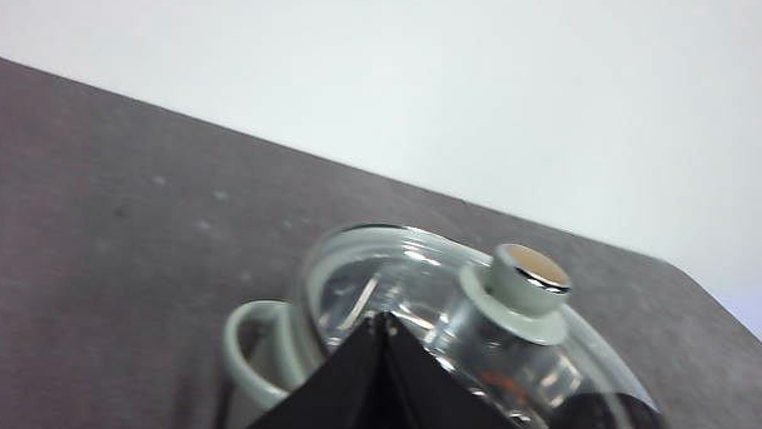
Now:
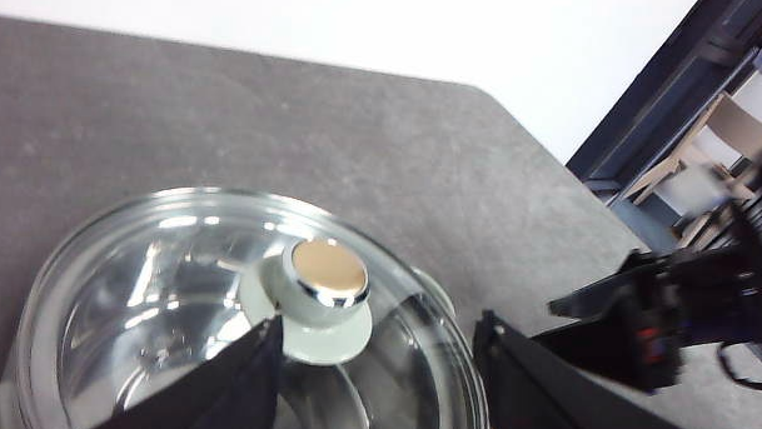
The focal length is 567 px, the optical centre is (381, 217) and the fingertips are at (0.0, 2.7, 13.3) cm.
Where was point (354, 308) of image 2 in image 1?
[554, 301]
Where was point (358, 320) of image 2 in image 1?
[555, 319]
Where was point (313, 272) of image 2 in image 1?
[524, 263]
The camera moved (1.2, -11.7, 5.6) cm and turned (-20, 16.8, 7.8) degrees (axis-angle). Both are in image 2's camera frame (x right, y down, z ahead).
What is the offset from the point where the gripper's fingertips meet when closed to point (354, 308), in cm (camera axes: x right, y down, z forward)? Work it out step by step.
Match in image 1: (554, 301)
Lens distortion: small
Without the rotation = (554, 301) rotated by (20, -16.8, -7.8) degrees = (379, 88)
Shift in y = 88 - 308 = -220 px
Pixels from centre = 88 - 217 = -129 px
Depth = (focal length * move down - pixels from centre * move ahead) / shift = (567 * (-11.7) - (-129) * 5.6) / (-220) = (-6633.9 - (-722.4)) / (-220) = -5911.5 / (-220) = 26.9 cm
Right of the camera = (x - centre x) * depth / focal length = (354 - 381) * 26.9 / 567 = -1.3 cm
Down from the camera = (y - centre y) * depth / focal length = (308 - 217) * 26.9 / 567 = 4.3 cm
Offset = (right, down, depth) - fingertips = (-1.3, 4.3, 26.9) - (0.0, 2.7, 13.3) = (-1.3, 1.6, 13.6) cm
If I closed now, would that point be between the fingertips? no
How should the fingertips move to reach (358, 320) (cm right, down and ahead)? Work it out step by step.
Match in image 1: (555, 319)
Lens distortion: small
Without the rotation = (555, 319) rotated by (20, -16.8, -7.8) degrees = (381, 106)
Shift in y = 106 - 320 = -214 px
Pixels from centre = 106 - 217 = -111 px
Depth = (focal length * move down - pixels from centre * move ahead) / shift = (567 * (-11.7) - (-111) * 5.6) / (-214) = (-6633.9 - (-621.6)) / (-214) = -6012.3 / (-214) = 28.1 cm
Right of the camera = (x - centre x) * depth / focal length = (358 - 381) * 28.1 / 567 = -1.1 cm
Down from the camera = (y - centre y) * depth / focal length = (320 - 217) * 28.1 / 567 = 5.1 cm
Offset = (right, down, depth) - fingertips = (-1.1, 5.1, 28.1) - (0.0, 2.7, 13.3) = (-1.1, 2.4, 14.8) cm
If I closed now, would that point be between the fingertips? no
